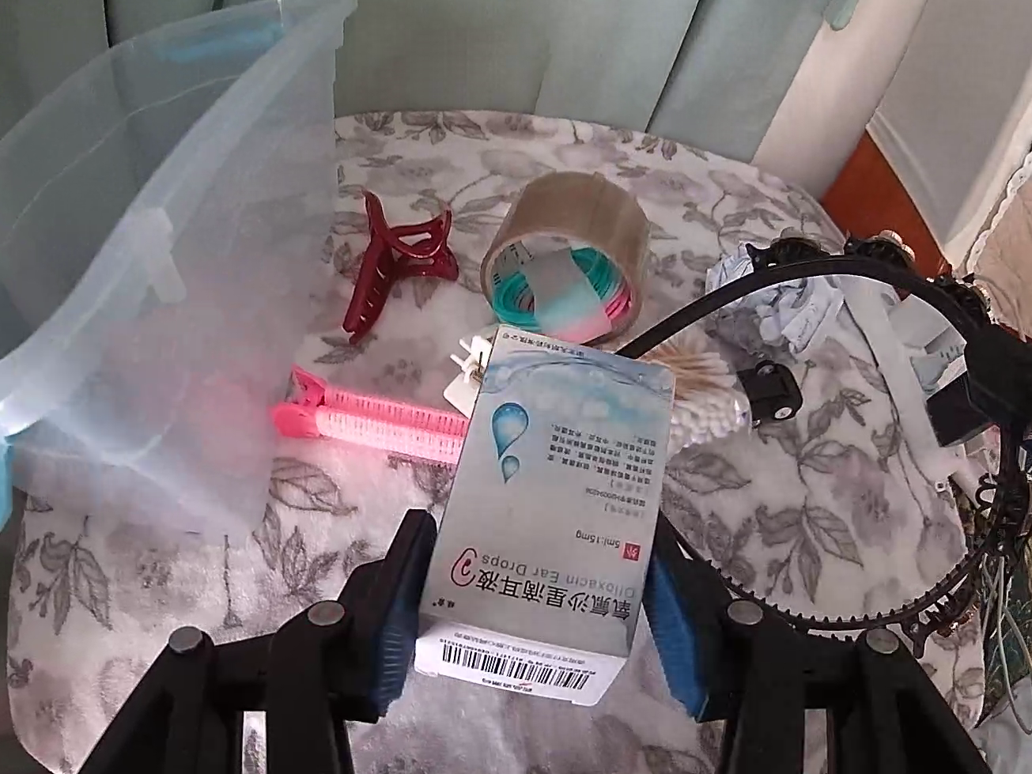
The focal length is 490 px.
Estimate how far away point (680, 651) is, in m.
0.077
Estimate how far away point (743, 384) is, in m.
0.227
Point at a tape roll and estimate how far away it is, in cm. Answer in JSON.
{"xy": [581, 289], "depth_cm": 22.5}
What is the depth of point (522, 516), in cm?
9.9
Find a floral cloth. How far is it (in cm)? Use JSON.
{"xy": [818, 511], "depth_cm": 23.6}
